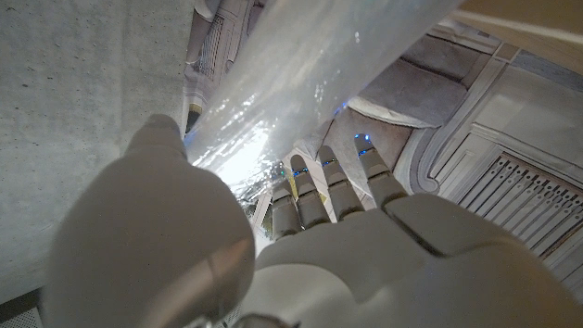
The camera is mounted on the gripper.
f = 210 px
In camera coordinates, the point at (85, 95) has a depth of 685 mm.
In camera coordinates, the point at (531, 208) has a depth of 361 mm.
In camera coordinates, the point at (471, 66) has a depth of 374 mm.
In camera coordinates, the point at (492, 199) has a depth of 385 mm.
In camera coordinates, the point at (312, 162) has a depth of 555 mm.
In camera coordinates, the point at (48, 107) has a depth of 635 mm.
